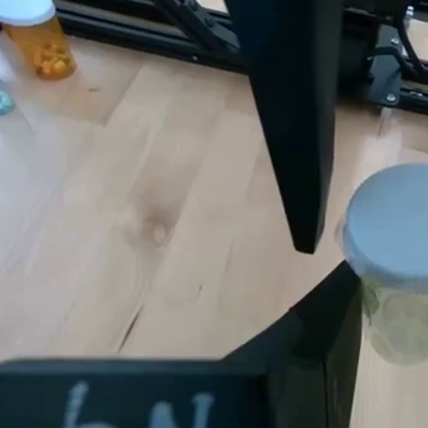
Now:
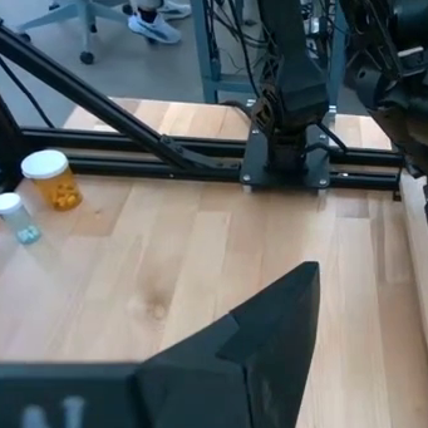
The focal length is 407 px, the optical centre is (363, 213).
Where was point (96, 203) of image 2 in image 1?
[92, 78]
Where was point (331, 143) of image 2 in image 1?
[404, 53]
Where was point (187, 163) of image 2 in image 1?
[217, 43]
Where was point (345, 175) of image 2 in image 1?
[419, 95]
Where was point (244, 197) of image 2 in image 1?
hidden
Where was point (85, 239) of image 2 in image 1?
[74, 122]
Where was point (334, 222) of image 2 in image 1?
[398, 154]
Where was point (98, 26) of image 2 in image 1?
out of view
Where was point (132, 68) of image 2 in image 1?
out of view
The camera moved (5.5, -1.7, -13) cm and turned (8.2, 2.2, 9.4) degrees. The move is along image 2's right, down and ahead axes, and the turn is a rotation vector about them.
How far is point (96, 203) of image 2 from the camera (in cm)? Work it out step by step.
Match in image 1: (92, 78)
Lens distortion: too large to triangulate
Depth by eye ≈ 53.0 cm
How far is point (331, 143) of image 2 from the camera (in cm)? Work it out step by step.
Match in image 1: (404, 53)
Lens distortion: small
Corrected for the turn = (404, 53) rotated by (-8.2, -2.2, -9.4) degrees = (366, 114)
Parallax in x = 366 − 331 = 35 px
Pixels from centre = 366 − 363 = 3 px
Depth = (focal length × move right − pixels from centre × move ahead) ÷ parallax = (407 × 5.5 − 3 × (-13)) ÷ 35 = (2238.5 − (-39)) ÷ 35 = 2277.5 ÷ 35 = 65.1 cm
